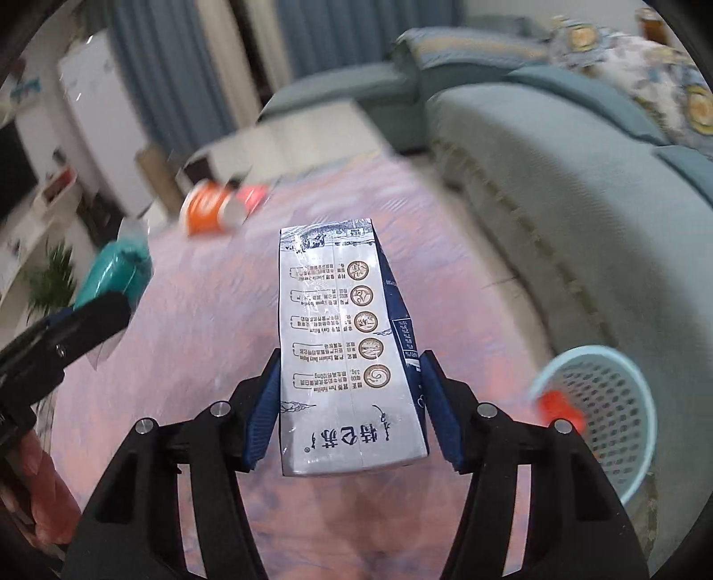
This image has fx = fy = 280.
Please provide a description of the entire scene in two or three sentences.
A gripper with dark jaws and blue pads holds a white and navy carton above a table with a pinkish, patterned covering. An orange and white container lies on the table, and a light blue perforated basket with a red item inside is at the right. A grey-green sofa with patterned cushions and blue-grey curtains are visible in the background.
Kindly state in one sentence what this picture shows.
The picture shows a gripper holding a printed carton over a covered table in a room with a sofa.
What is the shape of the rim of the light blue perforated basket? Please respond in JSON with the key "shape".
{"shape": "round"}
I'm about to grab the white-and-navy carton at (343,353). How wide is it, in mm?
56
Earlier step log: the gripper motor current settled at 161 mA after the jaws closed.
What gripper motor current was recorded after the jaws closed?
161 mA
what depth is the sofa at (557,188) at
I need it in mm.
403
